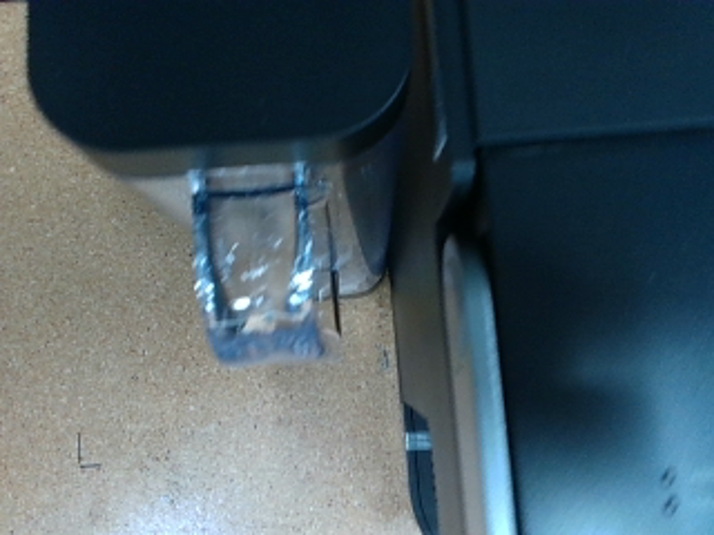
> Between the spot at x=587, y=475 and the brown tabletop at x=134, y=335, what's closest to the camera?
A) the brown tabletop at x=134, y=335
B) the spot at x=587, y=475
B
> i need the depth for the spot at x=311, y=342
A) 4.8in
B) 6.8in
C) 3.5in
B
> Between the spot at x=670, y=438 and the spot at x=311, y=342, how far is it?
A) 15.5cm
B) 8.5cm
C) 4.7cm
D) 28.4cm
B
